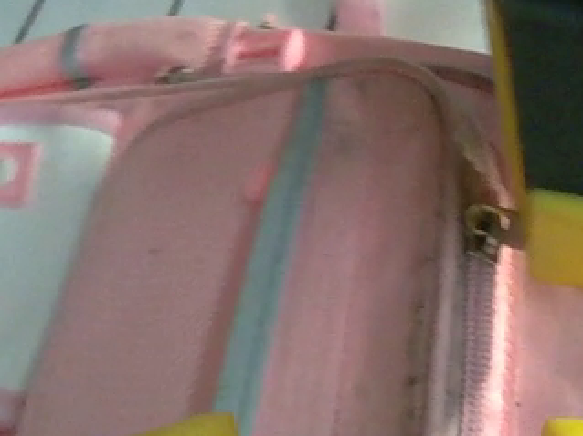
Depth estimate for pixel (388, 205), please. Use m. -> It's about 0.196 m away.
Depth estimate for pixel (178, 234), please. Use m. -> It's about 0.236 m away.
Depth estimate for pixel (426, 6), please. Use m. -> It's about 0.369 m away.
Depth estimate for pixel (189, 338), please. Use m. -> It's about 0.214 m away.
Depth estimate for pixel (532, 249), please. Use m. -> It's about 0.147 m away.
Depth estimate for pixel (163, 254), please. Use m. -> It's about 0.235 m away.
